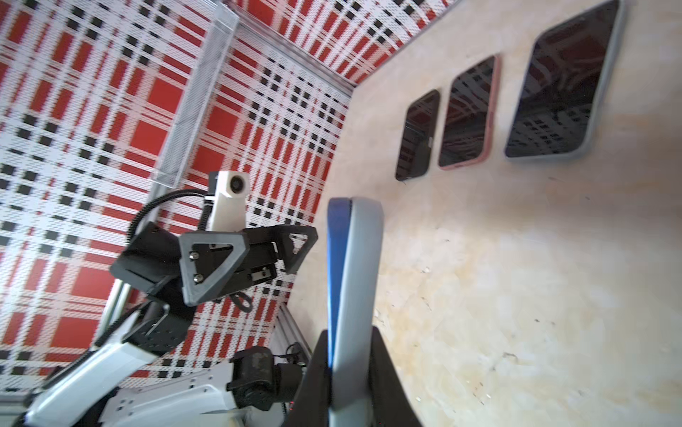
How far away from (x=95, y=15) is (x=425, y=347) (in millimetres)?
952

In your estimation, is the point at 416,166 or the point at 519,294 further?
the point at 416,166

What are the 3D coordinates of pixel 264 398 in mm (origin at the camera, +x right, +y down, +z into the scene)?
(-141, 311, 418)

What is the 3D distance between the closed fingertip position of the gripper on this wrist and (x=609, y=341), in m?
0.211

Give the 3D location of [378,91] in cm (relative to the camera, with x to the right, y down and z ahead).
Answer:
(8.9, -29.4, 64.2)

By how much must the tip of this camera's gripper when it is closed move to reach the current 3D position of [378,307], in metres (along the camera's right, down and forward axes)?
(0.054, 0.100, 0.296)

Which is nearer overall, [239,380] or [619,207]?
[619,207]

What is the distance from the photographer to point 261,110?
0.748 metres

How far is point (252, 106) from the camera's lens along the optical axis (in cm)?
73.5

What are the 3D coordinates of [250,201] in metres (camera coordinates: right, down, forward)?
(-0.295, -0.020, 0.744)

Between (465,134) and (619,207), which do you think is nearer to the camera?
(619,207)

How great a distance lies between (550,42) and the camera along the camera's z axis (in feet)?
0.874

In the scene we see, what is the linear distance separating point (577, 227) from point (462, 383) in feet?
0.584

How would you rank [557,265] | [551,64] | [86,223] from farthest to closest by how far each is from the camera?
[86,223], [551,64], [557,265]

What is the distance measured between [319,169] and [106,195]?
57.2cm

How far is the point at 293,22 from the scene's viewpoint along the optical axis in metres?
0.678

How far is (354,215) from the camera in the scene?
7.0cm

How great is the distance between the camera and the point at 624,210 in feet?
0.608

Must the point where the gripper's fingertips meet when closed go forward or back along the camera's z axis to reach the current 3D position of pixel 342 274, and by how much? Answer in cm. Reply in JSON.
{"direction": "back", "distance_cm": 2.6}

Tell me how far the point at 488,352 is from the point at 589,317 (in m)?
0.089

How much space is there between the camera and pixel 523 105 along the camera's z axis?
0.890 ft

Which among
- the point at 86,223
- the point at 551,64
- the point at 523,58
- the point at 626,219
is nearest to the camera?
the point at 626,219

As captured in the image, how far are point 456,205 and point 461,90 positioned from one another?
17.0 centimetres

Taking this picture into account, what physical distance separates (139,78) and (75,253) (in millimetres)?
431

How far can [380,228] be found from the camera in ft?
0.228

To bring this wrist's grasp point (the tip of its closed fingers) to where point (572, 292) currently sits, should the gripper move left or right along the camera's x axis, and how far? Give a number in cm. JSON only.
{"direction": "right", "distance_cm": 18.9}

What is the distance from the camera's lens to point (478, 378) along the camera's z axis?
237 mm
